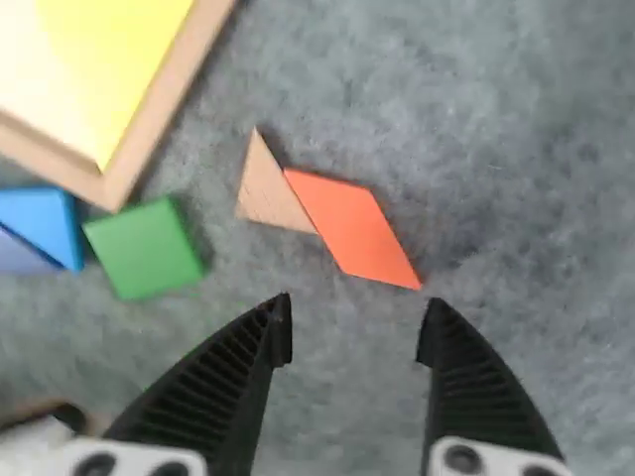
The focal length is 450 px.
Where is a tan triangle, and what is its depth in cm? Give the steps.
Position in the image: (266, 189)
Edge pixels: (236, 209), (286, 180)
Apparent span = √((286 - 236)² + (209 - 180)²) = 58 px
Actual span ≈ 2.2 cm
Depth = focal length · actual span / apparent span = 450 · 2.2 / 58 = 17.1 cm
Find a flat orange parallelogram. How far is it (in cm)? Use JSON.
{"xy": [352, 228], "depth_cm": 17.5}
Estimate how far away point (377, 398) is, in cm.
21.1
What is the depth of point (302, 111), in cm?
16.8
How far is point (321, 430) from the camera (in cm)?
21.6
